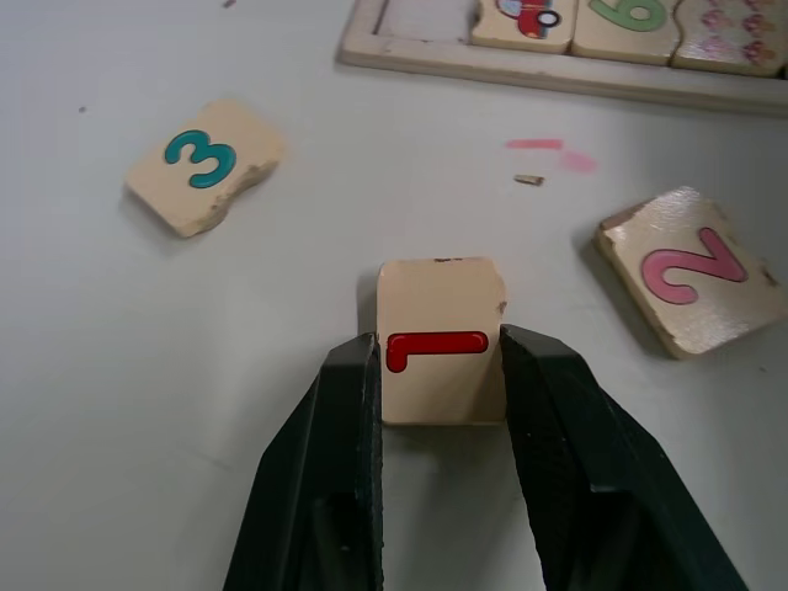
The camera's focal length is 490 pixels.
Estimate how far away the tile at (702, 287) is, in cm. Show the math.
Physical size ≈ 3.6 cm
Opposite edges: (646, 203), (737, 338)
Size in the image = √((737 − 646)² + (338 − 203)²) = 163 px
Distance = focal length × physical size / size in the image = 490 × 3.6 / 163 = 10.8 cm
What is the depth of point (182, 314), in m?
0.114
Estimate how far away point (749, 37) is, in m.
0.136
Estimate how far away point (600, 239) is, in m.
0.114
